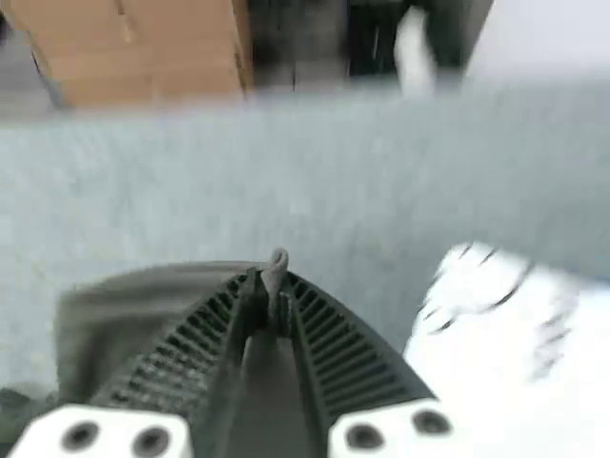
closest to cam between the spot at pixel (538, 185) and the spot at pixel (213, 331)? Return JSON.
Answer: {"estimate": "spot at pixel (213, 331)"}
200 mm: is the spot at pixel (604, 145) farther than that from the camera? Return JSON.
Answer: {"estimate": true}
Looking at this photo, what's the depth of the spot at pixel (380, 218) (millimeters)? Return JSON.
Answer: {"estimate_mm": 352}
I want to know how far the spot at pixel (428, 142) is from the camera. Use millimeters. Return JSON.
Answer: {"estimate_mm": 379}
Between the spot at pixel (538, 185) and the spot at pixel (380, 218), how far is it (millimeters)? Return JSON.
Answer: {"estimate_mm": 127}
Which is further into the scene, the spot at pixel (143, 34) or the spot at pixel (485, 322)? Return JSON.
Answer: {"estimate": "spot at pixel (143, 34)"}
